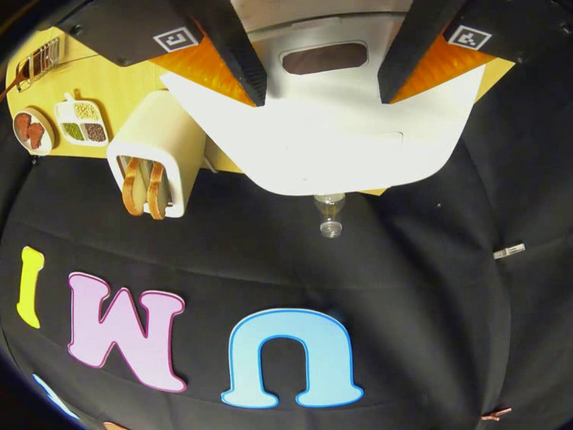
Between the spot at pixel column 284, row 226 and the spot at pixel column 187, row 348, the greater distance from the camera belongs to the spot at pixel column 284, row 226.
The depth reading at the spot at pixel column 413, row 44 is 7.1 cm.
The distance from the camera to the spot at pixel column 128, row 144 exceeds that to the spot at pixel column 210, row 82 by 16.1 cm.
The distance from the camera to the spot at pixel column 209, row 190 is 62.5 cm.
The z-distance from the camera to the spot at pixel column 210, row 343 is 45.3 cm.
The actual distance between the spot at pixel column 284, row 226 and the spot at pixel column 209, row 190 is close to 22.6 cm.
